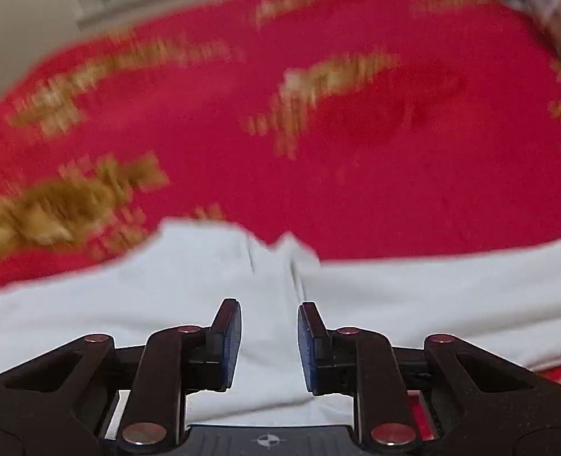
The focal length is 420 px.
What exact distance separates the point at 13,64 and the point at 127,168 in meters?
1.739

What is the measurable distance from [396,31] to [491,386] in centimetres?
85.1

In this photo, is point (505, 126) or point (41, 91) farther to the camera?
point (41, 91)

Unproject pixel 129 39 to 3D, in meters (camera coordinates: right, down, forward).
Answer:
(-0.451, -0.562, 1.125)

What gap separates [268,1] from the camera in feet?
3.748

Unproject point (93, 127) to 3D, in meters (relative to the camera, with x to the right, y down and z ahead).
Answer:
(-0.330, -0.175, 0.682)

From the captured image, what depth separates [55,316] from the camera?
34.9 cm

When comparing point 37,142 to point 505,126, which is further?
point 37,142

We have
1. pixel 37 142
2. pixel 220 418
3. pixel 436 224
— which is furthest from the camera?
pixel 37 142

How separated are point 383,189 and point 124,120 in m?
0.470

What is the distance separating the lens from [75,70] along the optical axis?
1.022 metres

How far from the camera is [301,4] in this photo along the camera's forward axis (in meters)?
1.049

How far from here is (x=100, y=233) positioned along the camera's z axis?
17.68 inches

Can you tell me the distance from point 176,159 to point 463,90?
421 mm

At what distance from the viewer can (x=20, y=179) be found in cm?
60.0

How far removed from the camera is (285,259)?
319mm

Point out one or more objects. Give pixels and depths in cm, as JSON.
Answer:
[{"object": "sleeve", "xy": [529, 286], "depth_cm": 27.8}]

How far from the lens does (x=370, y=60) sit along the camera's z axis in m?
0.679
